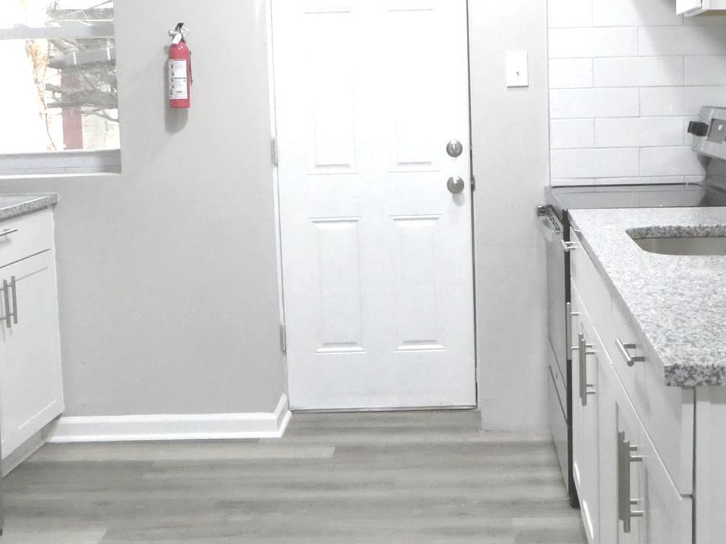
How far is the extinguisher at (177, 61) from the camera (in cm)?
375.5
